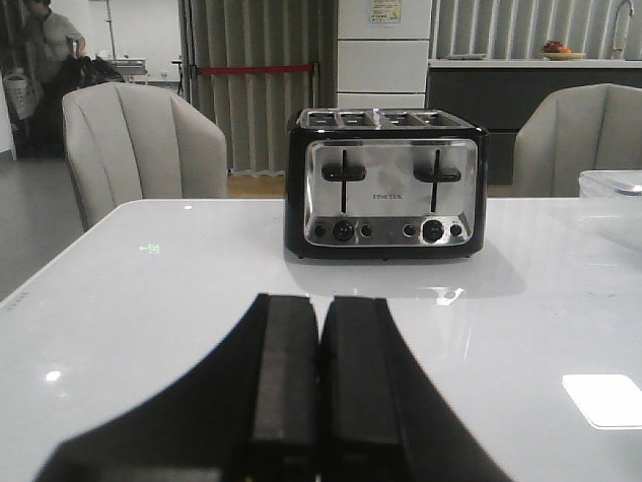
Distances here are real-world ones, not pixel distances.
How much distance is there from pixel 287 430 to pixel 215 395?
13mm

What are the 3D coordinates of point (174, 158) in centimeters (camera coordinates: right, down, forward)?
(-47.5, -26.8, 161.4)

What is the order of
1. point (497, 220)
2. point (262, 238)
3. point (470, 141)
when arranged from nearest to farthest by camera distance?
point (470, 141) < point (262, 238) < point (497, 220)

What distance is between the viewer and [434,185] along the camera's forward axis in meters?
0.617

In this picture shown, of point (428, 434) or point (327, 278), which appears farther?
point (327, 278)

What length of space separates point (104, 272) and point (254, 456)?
615 mm

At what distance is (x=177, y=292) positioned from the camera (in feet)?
1.897

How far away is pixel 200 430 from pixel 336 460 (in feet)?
0.062

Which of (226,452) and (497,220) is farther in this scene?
(497,220)

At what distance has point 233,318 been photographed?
522 mm

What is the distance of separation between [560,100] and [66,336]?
164.6 centimetres

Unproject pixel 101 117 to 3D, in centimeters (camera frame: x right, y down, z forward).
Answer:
(-64.3, -36.3, 145.6)

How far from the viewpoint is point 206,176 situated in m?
1.626

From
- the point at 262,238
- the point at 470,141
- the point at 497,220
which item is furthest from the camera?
the point at 497,220

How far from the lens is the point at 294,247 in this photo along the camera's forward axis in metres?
0.646

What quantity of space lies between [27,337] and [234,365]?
1.604 feet

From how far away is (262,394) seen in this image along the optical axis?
0.081m

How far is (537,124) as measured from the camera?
5.353 feet

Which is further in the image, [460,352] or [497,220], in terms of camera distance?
[497,220]

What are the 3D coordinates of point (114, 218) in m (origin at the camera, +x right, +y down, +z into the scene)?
(-0.341, -0.037, 0.825)

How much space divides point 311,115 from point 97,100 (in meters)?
0.973

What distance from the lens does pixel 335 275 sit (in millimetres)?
618

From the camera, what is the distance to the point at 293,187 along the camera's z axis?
61.9 centimetres
